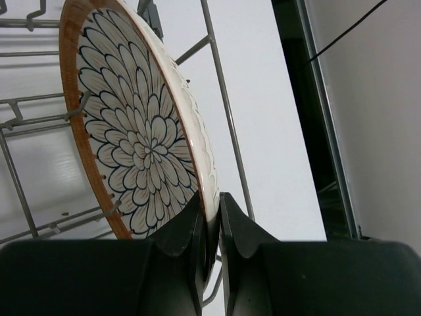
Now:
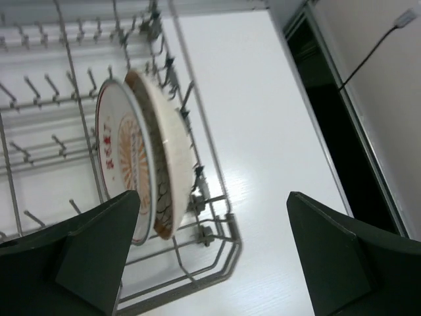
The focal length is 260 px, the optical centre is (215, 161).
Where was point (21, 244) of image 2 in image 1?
on the gripper
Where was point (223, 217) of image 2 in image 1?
hidden
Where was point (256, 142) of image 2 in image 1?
[237, 111]
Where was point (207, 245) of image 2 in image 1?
hidden
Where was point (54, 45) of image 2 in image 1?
out of view
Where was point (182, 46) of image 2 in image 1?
out of view
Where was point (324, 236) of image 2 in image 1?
on the gripper
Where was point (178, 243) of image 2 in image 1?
hidden
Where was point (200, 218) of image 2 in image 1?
hidden
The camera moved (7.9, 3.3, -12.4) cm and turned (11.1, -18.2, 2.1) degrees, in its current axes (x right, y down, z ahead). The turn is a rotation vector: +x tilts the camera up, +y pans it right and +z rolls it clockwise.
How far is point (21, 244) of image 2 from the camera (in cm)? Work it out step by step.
In image 1: it moves with the camera, so can't triangulate
Depth by eye ≈ 7.5 cm
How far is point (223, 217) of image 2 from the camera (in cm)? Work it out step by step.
In image 1: hidden, so can't triangulate
Depth by eye ≈ 45.5 cm
